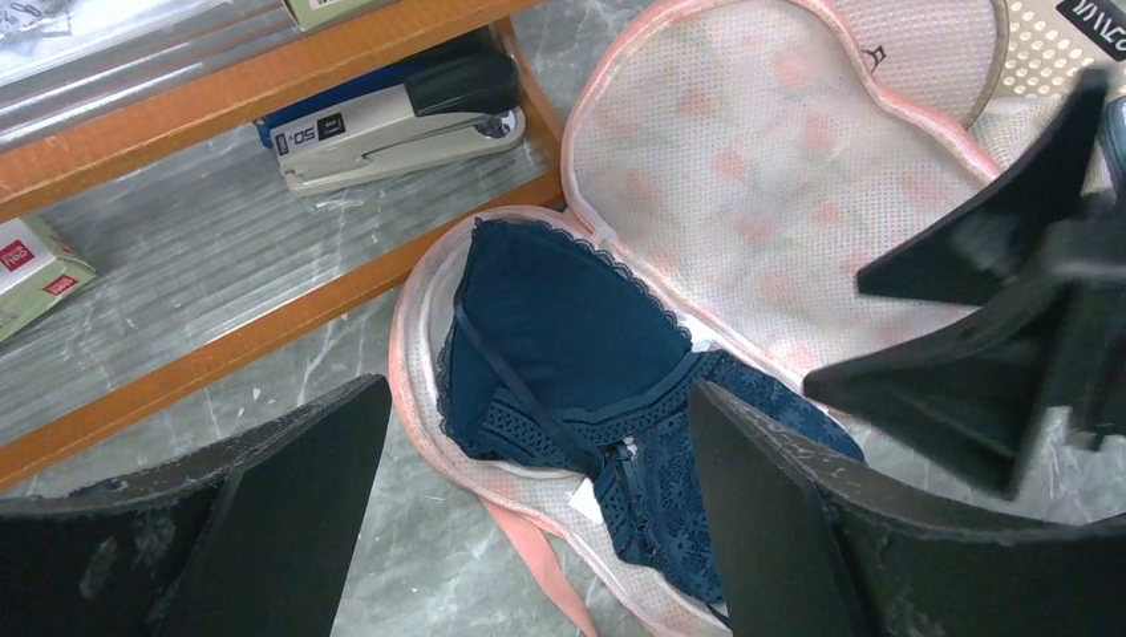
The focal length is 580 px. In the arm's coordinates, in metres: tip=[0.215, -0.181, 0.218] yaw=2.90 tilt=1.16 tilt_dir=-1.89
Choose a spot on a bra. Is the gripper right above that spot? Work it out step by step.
Bra: pixel (571, 345)
Where the gripper would land: (495, 432)
Gap right in the image ≈ 0.043 m
Gap up in the image ≈ 0.051 m
Image right, in the arm's axes = (cos(yaw), sin(yaw)) = (cos(2.90), sin(2.90)) = (-0.971, 0.239)
Image up, in the arm's axes = (-sin(yaw), cos(yaw)) = (-0.239, -0.971)
Move = gap right × image right + gap up × image up = 0.043 × (-0.971, 0.239) + 0.051 × (-0.239, -0.971) = (-0.054, -0.039) m
Goal = tip + move = (0.215, -0.181) + (-0.054, -0.039) = (0.161, -0.220) m
Length of the move = √((-0.054)² + (-0.039)²) = 0.067 m
Lined up (within 0.02 m)? 0.067 ≥ 0.02, so no
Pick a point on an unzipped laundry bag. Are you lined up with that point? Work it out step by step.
Unzipped laundry bag: pixel (797, 212)
Where the gripper would land: (495, 432)
Gap right in the image ≈ 0.187 m
Gap up in the image ≈ 0.142 m
Image right, in the arm's axes = (cos(yaw), sin(yaw)) = (cos(2.90), sin(2.90)) = (-0.971, 0.239)
Image up, in the arm's axes = (-sin(yaw), cos(yaw)) = (-0.239, -0.971)
Move = gap right × image right + gap up × image up = 0.187 × (-0.971, 0.239) + 0.142 × (-0.239, -0.971) = (-0.216, -0.093) m
Goal = tip + move = (0.215, -0.181) + (-0.216, -0.093) = (-0.001, -0.274) m
Length of the move = √((-0.216)² + (-0.093)²) = 0.235 m
Lined up (within 0.02 m)? 0.235 ≥ 0.02, so no
